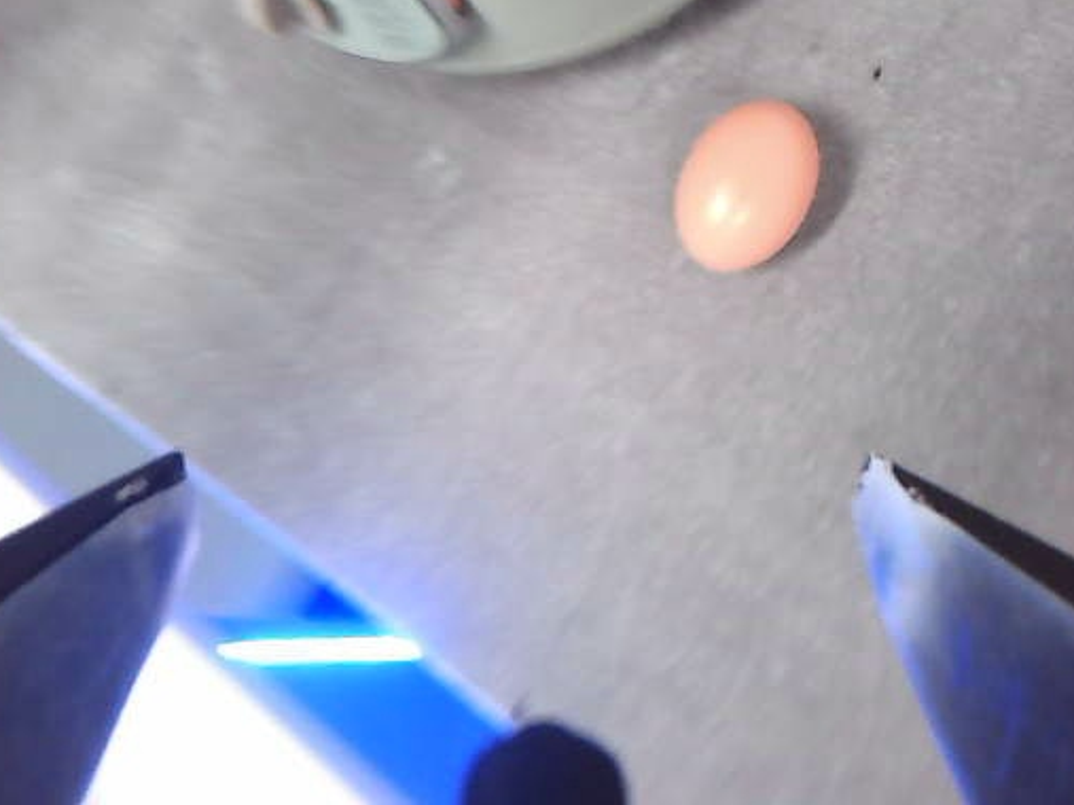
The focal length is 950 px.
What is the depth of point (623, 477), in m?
0.329
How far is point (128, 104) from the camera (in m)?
0.442
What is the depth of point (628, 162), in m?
0.356
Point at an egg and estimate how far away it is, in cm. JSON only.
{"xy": [750, 170], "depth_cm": 30.2}
